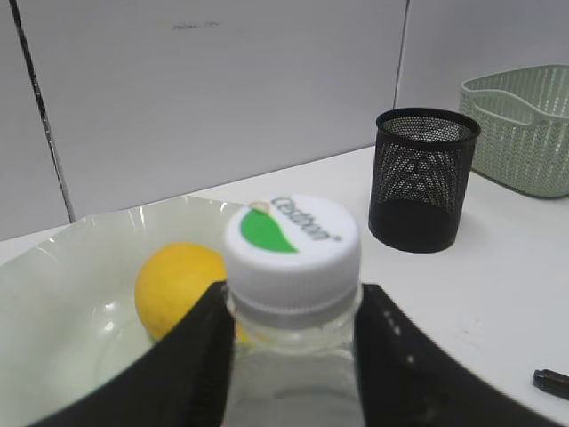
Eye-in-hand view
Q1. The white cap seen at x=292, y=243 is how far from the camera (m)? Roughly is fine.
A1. That's 0.09 m.

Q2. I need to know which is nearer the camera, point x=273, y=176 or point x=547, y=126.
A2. The closer one is point x=547, y=126.

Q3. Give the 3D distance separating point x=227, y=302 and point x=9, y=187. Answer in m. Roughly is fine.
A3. roughly 0.35 m

